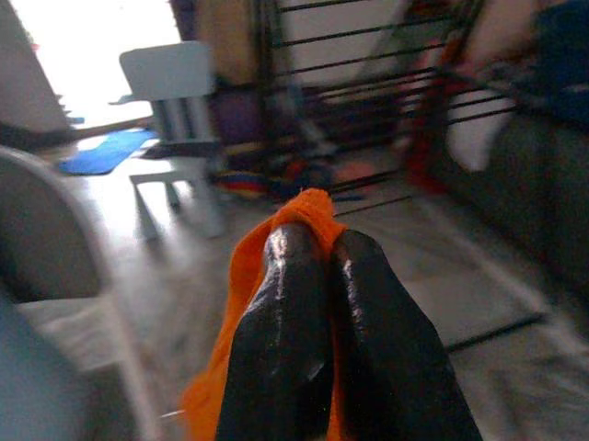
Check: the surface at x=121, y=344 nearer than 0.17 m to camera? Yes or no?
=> no
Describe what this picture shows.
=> A gripper with shiny black fingers holds an orange cloth above the floor of a dim, cluttered room, with a small pale chair, a blue mat and a dark metal rack in the background.
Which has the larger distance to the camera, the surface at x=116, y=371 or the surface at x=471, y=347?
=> surface at x=471, y=347
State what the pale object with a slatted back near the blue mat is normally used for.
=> It is a chair, normally used for sitting on.
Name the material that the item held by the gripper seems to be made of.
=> Soft fabric
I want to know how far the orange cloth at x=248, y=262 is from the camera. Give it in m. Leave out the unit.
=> 0.120
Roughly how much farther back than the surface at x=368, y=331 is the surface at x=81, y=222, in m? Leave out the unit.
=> 0.325
